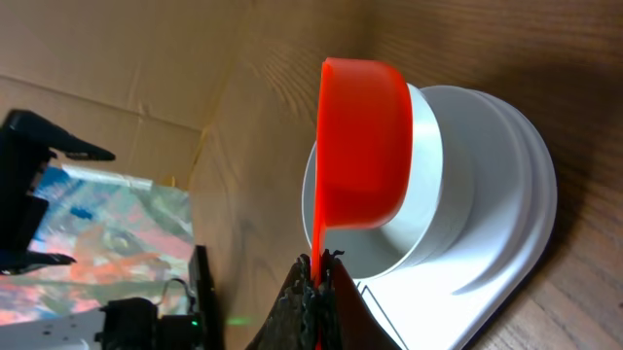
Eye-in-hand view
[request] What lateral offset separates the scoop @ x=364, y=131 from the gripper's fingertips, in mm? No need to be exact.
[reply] 17 mm right
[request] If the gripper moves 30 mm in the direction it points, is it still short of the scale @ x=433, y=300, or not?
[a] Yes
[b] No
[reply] a
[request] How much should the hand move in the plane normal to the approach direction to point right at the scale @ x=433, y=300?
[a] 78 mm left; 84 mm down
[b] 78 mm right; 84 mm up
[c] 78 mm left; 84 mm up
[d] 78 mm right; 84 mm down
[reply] d
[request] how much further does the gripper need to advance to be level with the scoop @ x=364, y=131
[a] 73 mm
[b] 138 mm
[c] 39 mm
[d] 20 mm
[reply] d
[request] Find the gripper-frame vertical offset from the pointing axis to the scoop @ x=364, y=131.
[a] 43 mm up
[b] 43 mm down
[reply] a
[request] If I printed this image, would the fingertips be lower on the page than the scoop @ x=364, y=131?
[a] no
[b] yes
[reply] b
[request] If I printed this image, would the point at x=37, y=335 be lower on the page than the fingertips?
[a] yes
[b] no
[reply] a
